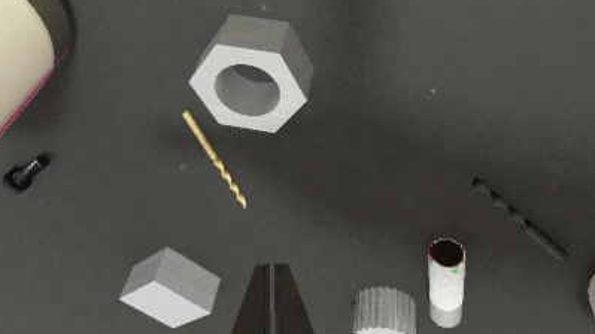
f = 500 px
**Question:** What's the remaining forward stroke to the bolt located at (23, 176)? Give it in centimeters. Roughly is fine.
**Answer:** 10

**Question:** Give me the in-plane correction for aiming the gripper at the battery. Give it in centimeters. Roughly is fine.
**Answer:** right by 7 / down by 7

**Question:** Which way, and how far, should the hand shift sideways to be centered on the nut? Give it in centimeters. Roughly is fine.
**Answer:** left by 1

